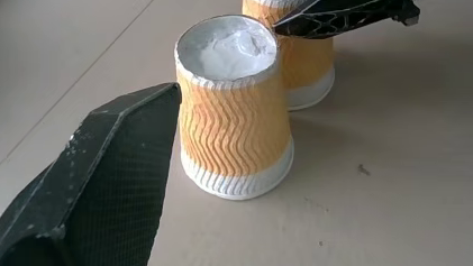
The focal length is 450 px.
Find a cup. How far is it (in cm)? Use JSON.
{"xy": [235, 136], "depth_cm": 22.4}
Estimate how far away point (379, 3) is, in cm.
24.7
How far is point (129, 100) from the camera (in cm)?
8.3
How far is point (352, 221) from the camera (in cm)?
24.4
